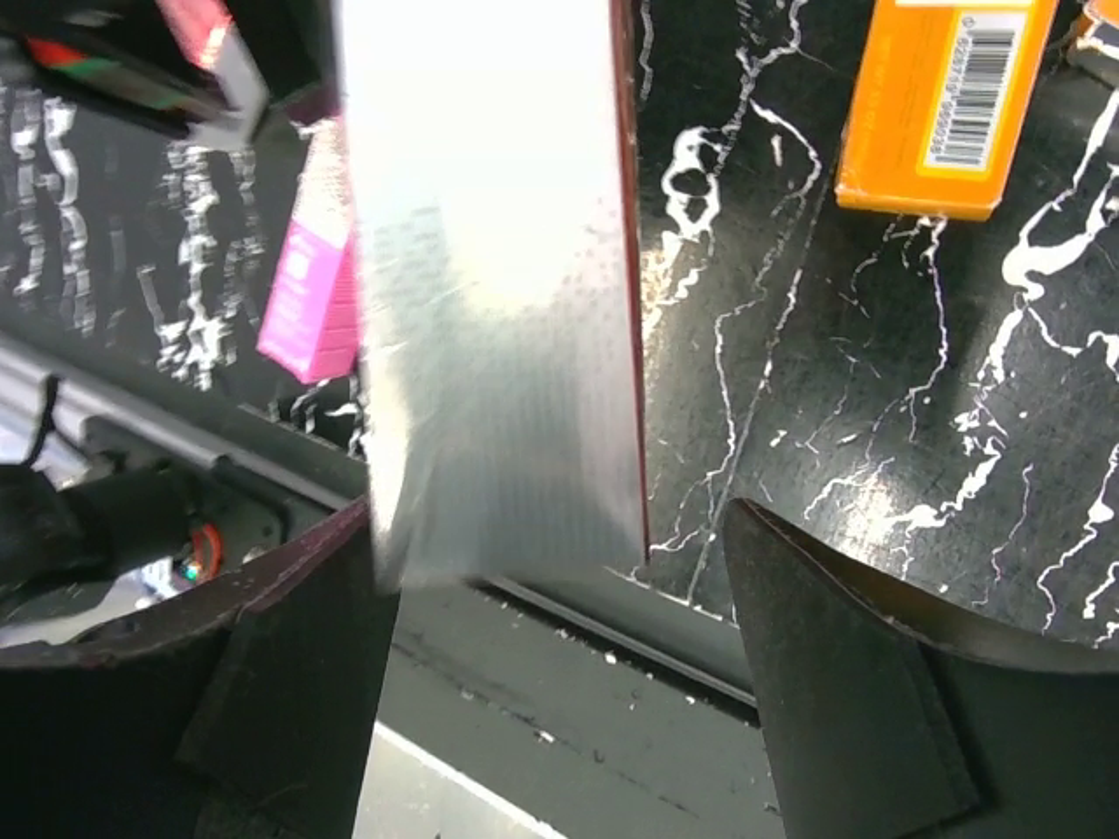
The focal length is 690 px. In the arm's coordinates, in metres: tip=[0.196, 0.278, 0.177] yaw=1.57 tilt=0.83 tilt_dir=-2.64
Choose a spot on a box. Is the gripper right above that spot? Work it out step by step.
Box: at (950, 69)
Where the gripper would land: (742, 415)
Gap right in the picture: about 0.070 m
Gap up in the picture: about 0.115 m
Picture right, in the arm's axes = (cos(yaw), sin(yaw)) = (cos(1.57), sin(1.57)) = (0.001, 1.000)
Picture up, in the arm's axes = (-sin(yaw), cos(yaw)) = (-1.000, 0.001)
Move = gap right * picture right + gap up * picture up = 0.070 * (0.001, 1.000) + 0.115 * (-1.000, 0.001) = (-0.115, 0.070) m
Target = tip + move = (0.196, 0.278) + (-0.115, 0.070) = (0.081, 0.348) m
Distance to move = sqrt((-0.115)^2 + 0.070^2) = 0.135 m
Lined up (within 0.02 m)? 0.135 >= 0.02, so no
